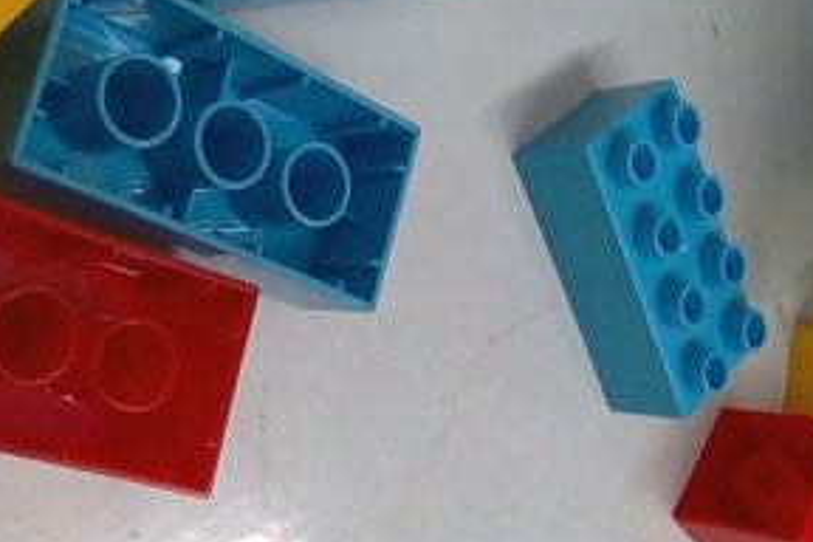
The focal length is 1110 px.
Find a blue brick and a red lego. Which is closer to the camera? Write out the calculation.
Blue brick: pixel (622, 196), depth ≈ 21.6 cm
Red lego: pixel (32, 337), depth ≈ 14.6 cm
Compare the depths: 14.6 < 21.6
Closer: red lego
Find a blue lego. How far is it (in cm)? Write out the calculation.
Position in the image: (134, 114)
Endpoints: (162, 240), (240, 31)
Apparent span = √((240 − 162)² + (240 − 31)²) = 223 px
True span ≈ 3.3 cm
Distance = focal length × true span / apparent span = 1110 × 3.3 / 223 = 16.4 cm
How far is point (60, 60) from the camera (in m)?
0.151
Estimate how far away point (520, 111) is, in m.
0.226
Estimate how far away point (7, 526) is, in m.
0.167
